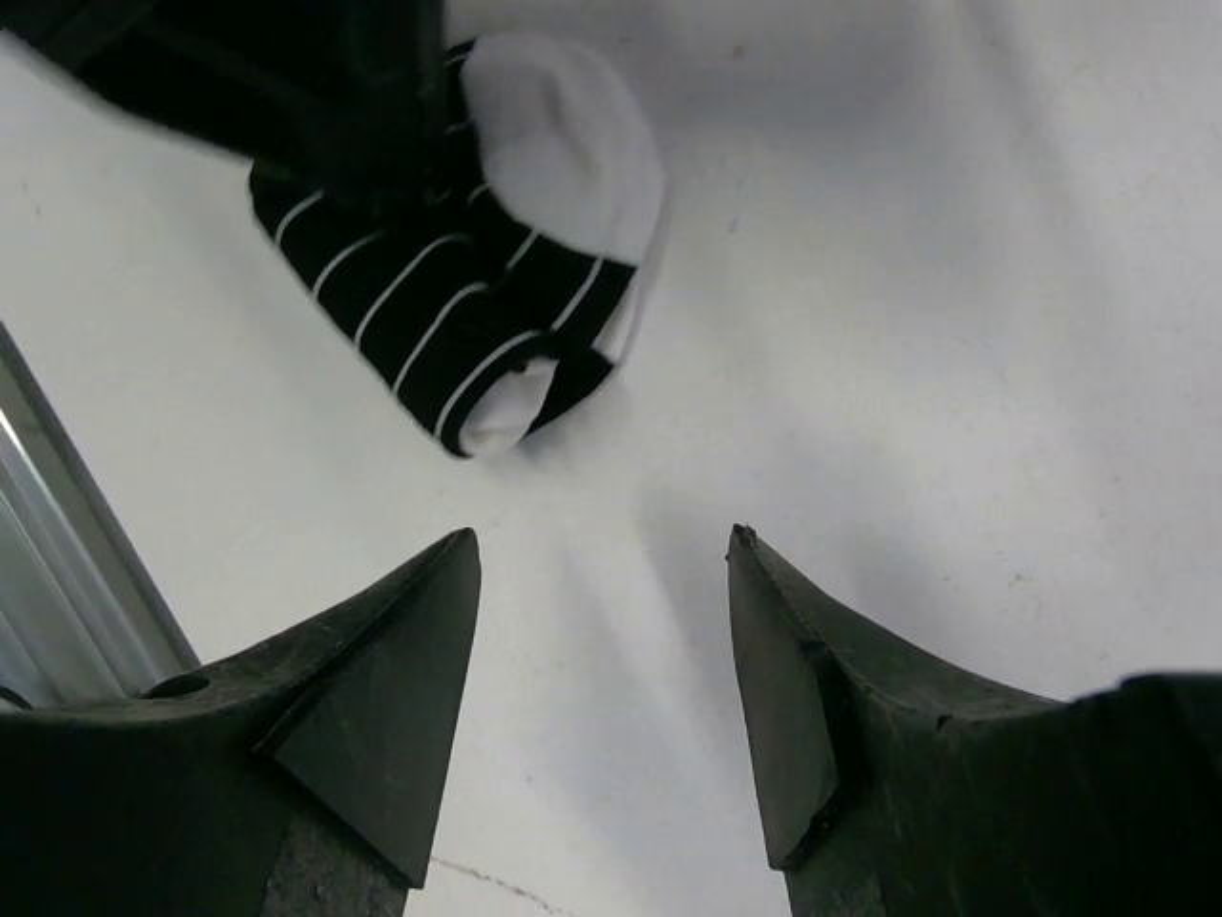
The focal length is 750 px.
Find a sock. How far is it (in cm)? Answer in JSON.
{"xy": [489, 304], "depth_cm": 17.7}
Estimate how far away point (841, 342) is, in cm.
18.8
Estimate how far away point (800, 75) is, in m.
0.176
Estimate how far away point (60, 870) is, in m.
0.047
